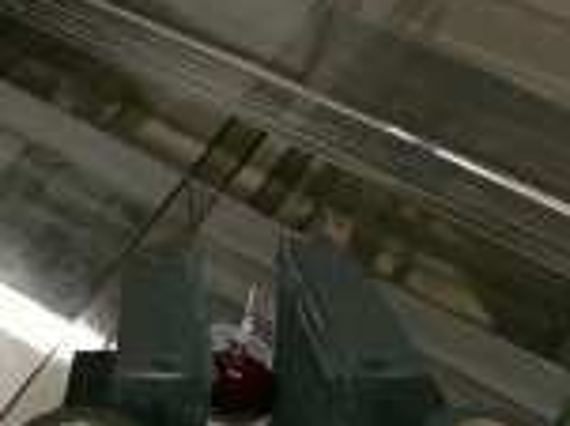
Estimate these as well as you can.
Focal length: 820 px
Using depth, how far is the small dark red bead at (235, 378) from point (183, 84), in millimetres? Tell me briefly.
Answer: The estimated distance from point (183, 84) to the small dark red bead at (235, 378) is 62 mm.
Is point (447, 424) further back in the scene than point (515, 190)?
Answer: no
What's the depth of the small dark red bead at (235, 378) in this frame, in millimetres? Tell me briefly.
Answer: The z-distance from the camera to the small dark red bead at (235, 378) is 92 mm.
